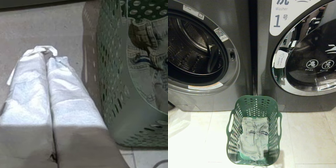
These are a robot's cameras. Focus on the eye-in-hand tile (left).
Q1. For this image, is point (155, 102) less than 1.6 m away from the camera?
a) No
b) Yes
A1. b)

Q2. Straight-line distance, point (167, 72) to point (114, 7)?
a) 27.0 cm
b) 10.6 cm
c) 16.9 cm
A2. a)

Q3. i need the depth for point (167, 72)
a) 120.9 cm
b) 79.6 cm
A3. b)

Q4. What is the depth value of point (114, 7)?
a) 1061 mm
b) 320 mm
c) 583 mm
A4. c)

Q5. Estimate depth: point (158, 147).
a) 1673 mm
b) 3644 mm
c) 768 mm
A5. c)

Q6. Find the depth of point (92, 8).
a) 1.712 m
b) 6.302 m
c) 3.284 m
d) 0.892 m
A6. d)

